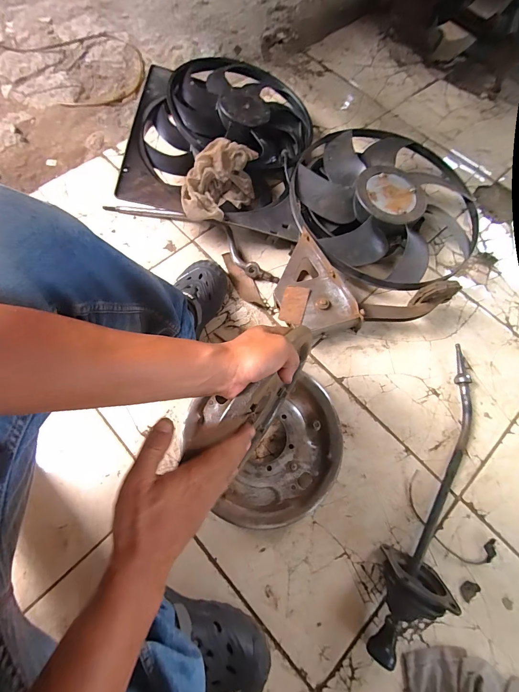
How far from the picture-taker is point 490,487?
595 millimetres

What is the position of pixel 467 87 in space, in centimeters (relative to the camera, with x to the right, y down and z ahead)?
(63.4, -78.9, 95.8)

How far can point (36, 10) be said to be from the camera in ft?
3.260

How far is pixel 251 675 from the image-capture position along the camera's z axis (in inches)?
17.86

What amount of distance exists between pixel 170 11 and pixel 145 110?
59.3 centimetres

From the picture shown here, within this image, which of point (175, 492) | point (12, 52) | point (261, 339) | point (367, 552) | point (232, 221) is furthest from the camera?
point (12, 52)

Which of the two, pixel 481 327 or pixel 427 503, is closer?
pixel 427 503

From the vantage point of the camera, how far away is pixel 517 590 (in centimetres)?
53.3

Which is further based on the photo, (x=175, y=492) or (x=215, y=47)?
(x=215, y=47)

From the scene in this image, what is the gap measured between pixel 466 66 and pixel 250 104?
765 millimetres

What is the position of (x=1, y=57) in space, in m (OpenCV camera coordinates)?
(-0.754, -0.842, 0.916)

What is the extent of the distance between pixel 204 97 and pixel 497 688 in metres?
1.272

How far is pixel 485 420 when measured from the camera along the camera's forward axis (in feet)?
2.089

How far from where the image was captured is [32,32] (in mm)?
964

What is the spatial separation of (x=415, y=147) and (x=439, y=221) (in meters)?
0.197

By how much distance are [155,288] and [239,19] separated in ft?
3.875

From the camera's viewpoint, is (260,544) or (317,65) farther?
(317,65)

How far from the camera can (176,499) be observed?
10.78 inches

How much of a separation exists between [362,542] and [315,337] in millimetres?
393

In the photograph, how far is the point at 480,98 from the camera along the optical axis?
0.936 metres

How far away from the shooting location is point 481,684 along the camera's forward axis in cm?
47.6

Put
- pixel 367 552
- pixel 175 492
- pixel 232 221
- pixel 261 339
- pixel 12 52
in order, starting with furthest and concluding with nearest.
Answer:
1. pixel 12 52
2. pixel 232 221
3. pixel 367 552
4. pixel 261 339
5. pixel 175 492

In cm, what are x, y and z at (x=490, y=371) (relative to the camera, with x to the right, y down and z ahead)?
(49.7, 5.4, 67.4)
